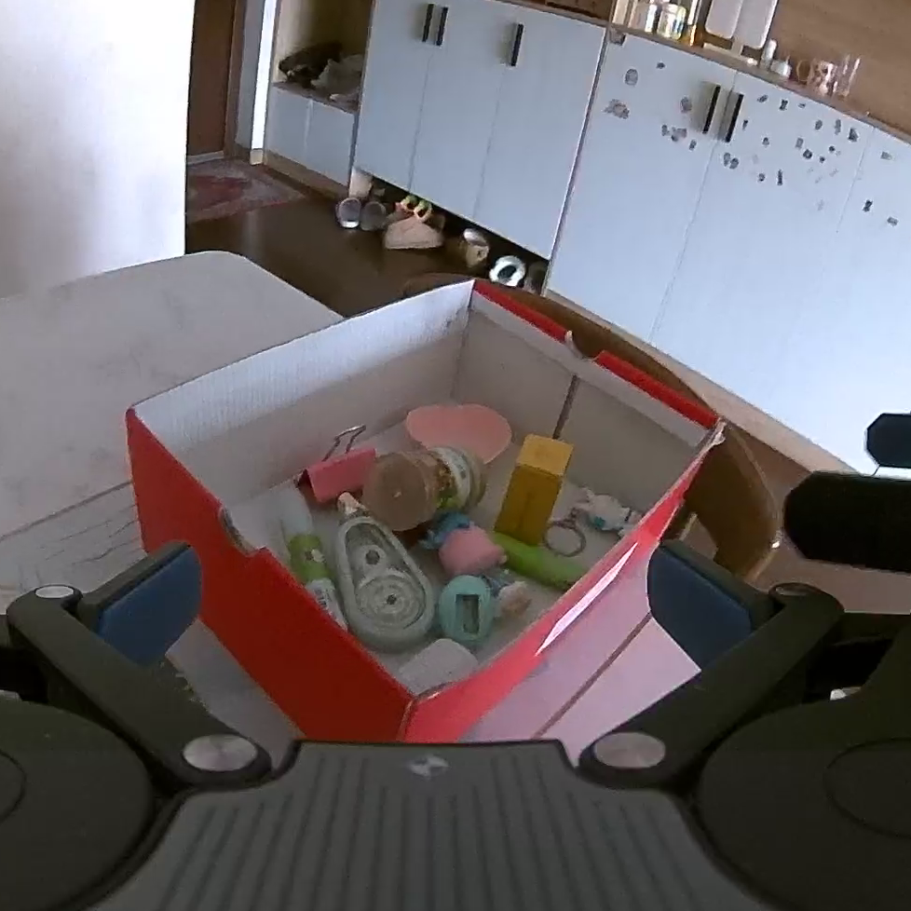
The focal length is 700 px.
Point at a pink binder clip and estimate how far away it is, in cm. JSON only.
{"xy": [336, 473], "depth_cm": 43.6}
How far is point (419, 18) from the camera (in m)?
2.203
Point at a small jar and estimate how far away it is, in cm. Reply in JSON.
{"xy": [425, 487], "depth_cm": 39.0}
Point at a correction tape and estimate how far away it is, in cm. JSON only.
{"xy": [378, 580], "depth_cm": 37.7}
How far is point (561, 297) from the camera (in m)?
2.217
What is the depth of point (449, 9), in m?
2.114
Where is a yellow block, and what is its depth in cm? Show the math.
Location: (532, 487)
Endpoints: (517, 539), (551, 437)
Apparent size = sqrt((551 - 517)**2 + (539 - 437)**2) = 108 px
Physical size ~ 6.6 cm
Depth = focal length * physical size / apparent size = 700 * 6.6 / 108 = 42.8 cm
